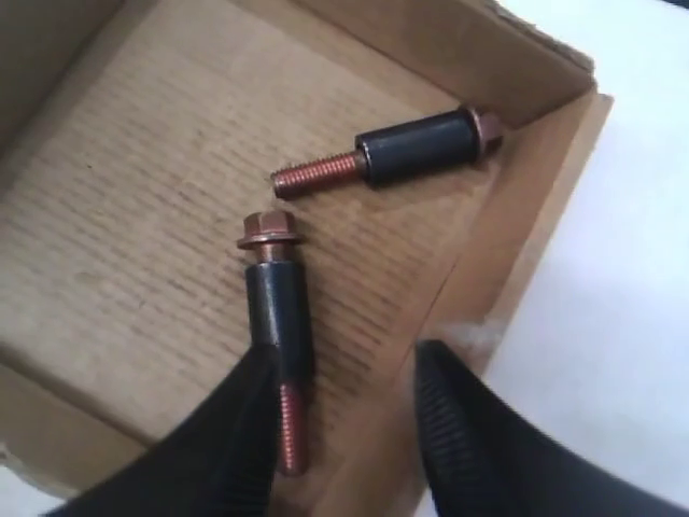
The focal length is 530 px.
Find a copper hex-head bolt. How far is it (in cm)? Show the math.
Pixel: (450, 139)
Opposite edges: (273, 185), (501, 125)
Span in the image = sqrt((501 - 273)^2 + (185 - 125)^2) = 236 px
Actual span ≈ 7.6 cm
Distance from the camera = focal length * actual span / span in the image = 530 * 7.6 / 236 = 17.1 cm
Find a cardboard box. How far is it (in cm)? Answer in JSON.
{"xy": [140, 169], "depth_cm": 16.8}
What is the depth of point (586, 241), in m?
0.18
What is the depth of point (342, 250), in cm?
17.1
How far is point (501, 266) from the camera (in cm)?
14.2
